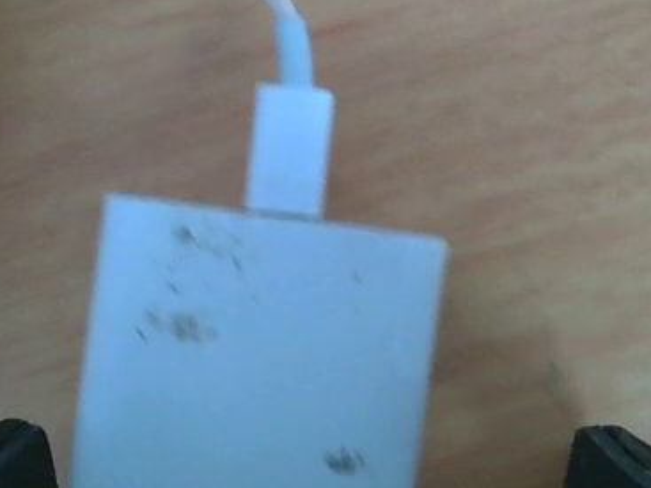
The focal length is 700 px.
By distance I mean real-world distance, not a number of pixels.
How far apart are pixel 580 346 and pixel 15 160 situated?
0.297 feet

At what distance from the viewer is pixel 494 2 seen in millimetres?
102

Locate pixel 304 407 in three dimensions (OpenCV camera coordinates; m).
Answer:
(-0.002, 0.018, 0.077)

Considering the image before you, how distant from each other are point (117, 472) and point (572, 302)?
0.214 ft

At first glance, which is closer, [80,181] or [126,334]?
[126,334]

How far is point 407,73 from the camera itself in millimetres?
103

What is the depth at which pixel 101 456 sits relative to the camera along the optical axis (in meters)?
0.080

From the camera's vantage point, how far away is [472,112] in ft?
0.335

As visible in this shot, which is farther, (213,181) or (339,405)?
(213,181)

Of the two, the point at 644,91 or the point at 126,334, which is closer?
the point at 126,334

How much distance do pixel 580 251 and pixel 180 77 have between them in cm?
6.5

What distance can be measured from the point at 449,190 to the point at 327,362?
3.7cm

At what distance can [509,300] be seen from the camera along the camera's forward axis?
0.333ft

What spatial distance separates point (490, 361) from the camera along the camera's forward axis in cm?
10.2

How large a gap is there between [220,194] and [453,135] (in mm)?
36

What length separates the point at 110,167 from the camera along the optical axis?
0.107 meters

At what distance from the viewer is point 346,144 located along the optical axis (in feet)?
0.340

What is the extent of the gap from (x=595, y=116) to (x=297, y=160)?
4.5 cm

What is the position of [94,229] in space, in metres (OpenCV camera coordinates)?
(-0.036, -0.002, 0.107)

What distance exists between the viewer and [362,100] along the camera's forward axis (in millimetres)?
103

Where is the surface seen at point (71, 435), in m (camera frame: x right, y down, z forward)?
(-0.039, 0.030, 0.107)
